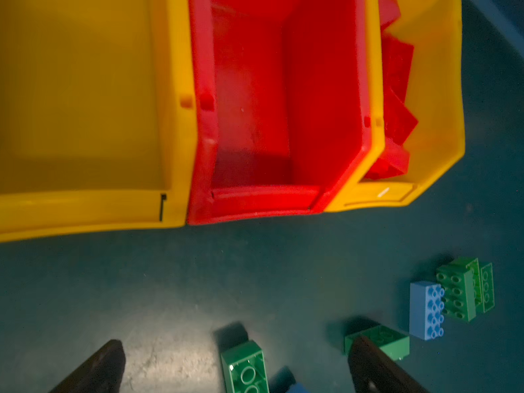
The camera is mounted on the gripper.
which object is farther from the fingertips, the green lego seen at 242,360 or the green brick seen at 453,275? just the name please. the green brick
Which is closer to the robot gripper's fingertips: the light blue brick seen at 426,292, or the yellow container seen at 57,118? the yellow container
